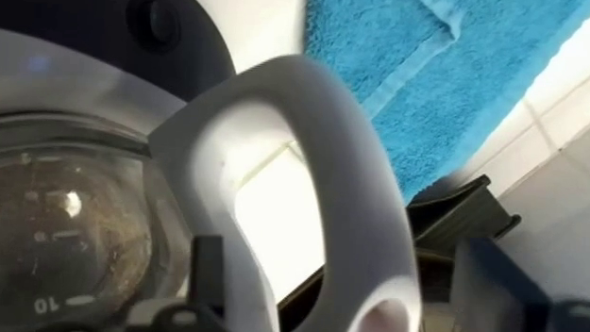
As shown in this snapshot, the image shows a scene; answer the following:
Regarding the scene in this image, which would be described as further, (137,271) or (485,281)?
(137,271)

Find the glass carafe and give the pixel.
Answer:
(25, 250)

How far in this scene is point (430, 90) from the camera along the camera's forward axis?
365mm

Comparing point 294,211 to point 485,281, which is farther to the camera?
point 294,211

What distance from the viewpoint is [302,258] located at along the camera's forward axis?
410mm

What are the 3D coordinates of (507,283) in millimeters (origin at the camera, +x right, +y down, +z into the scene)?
(42, 24, 143)

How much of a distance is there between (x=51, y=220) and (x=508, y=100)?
250mm

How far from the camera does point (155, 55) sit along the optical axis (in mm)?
249

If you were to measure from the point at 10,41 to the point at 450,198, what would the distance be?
0.256m

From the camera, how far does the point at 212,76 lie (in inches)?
10.74

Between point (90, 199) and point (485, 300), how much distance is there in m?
0.165

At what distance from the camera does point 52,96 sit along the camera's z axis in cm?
23.2

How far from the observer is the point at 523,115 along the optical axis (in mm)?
411

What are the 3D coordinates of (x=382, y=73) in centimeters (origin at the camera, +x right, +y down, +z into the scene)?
(4.1, -4.4, 33.8)

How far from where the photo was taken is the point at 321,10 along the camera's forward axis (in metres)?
0.309

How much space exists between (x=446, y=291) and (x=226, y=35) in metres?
0.180

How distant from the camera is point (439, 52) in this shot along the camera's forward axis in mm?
347

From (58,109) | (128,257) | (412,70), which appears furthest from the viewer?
(412,70)
